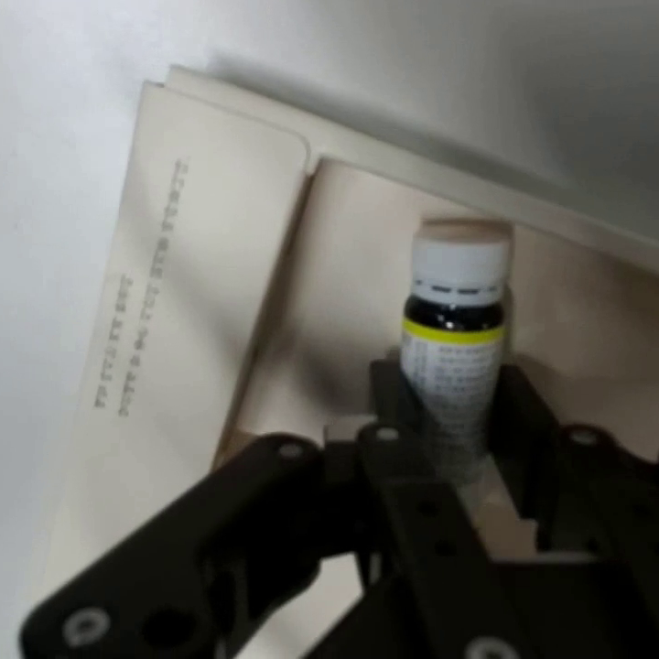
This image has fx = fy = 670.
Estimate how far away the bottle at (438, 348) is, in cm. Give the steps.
True size: about 2.3 cm
Edges: (400, 345), (502, 355)
Apparent size = sqrt((502 - 400)^2 + (355 - 345)^2) = 102 px
Distance from the camera = focal length * true size / apparent size = 670 * 2.3 / 102 = 15.1 cm
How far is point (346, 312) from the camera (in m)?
0.176
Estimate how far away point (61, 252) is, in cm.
17.5
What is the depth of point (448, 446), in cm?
15.3
